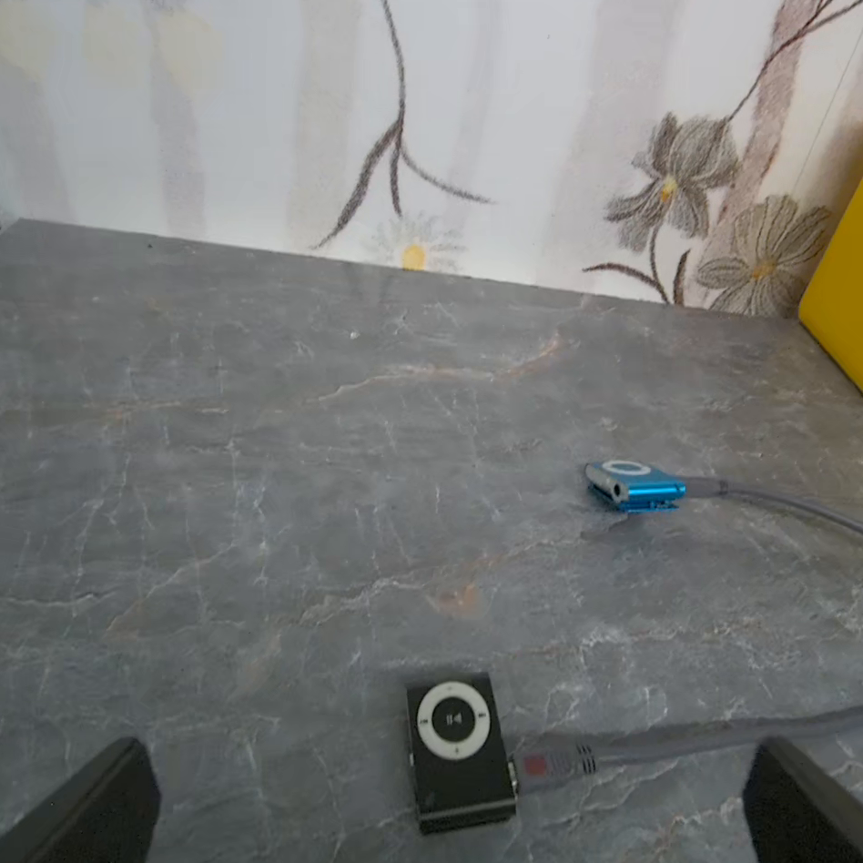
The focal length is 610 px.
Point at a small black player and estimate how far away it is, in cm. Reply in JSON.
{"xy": [461, 766], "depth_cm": 18.1}
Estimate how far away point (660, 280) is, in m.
0.501
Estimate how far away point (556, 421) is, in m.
0.340
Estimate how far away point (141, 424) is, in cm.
28.6
